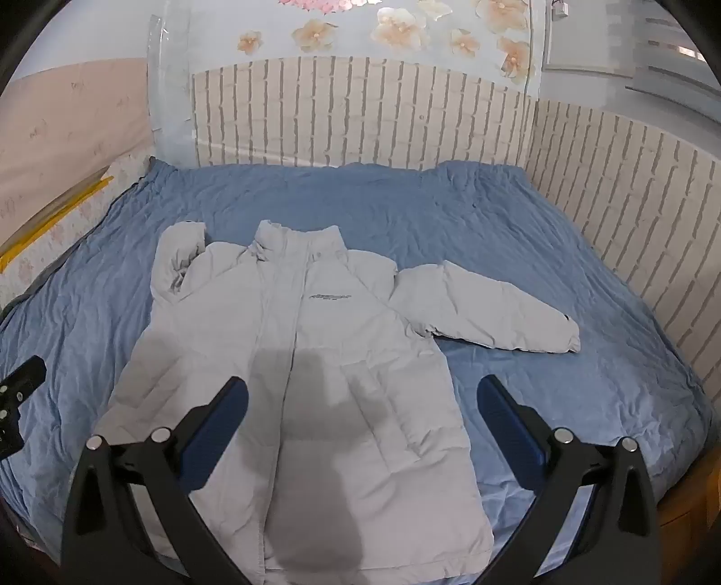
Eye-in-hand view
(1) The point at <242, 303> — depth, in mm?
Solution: 457
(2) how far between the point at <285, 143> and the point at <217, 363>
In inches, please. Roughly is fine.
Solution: 48
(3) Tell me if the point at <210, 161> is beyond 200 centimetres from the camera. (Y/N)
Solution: N
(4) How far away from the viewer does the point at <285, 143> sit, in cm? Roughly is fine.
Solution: 119
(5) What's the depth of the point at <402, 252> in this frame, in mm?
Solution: 690
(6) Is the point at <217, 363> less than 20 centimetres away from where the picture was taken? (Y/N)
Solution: N
